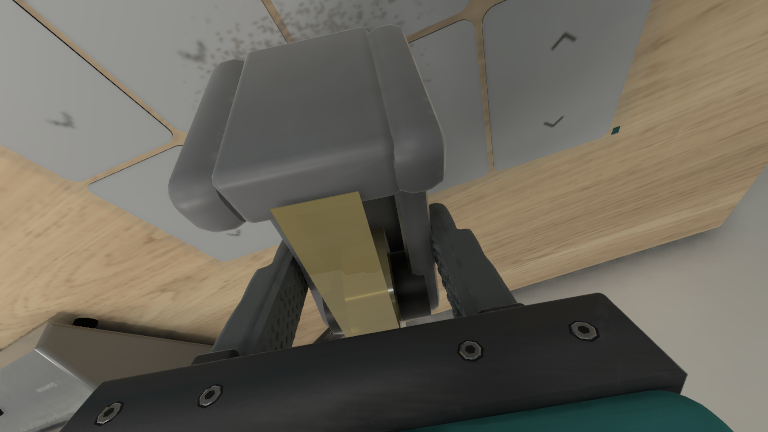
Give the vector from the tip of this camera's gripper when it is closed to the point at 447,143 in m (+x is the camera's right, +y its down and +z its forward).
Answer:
(0.053, -0.060, 0.059)

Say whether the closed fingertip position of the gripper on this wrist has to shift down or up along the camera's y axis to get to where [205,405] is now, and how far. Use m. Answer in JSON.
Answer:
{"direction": "down", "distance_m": 0.026}

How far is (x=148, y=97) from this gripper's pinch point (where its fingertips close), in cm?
13.5

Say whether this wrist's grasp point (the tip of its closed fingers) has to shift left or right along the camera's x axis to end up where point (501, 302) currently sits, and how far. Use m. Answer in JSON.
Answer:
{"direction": "right", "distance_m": 0.040}

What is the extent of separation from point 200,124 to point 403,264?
0.310 ft

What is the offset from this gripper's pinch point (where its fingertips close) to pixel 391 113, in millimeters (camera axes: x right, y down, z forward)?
(10, -31, -89)

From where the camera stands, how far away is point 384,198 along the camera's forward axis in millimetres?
120

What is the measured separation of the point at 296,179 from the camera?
0.197ft

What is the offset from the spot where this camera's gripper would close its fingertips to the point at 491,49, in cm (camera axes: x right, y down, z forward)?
(6.6, -9.8, 1.0)

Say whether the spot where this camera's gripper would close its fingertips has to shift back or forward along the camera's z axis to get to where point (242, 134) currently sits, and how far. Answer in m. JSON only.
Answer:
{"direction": "back", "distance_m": 0.087}

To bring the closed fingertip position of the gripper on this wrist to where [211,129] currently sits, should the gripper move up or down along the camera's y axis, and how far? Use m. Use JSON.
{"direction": "up", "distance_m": 0.029}

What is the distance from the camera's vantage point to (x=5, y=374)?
343 mm

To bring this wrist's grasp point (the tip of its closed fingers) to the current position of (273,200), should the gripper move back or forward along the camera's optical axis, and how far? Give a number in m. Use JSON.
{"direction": "back", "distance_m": 0.088}

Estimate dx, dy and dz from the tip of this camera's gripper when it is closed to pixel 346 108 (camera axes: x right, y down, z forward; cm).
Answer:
(0.0, -3.2, -8.7)

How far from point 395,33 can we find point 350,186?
0.048 m

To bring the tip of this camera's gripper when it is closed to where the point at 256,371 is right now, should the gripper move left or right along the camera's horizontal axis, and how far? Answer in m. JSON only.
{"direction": "left", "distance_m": 0.018}

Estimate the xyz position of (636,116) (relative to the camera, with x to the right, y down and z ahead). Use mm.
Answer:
(181, -71, 216)

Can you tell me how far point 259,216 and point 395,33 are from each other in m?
0.060

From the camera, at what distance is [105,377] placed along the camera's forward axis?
34.0cm

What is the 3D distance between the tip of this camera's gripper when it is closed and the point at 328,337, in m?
0.429
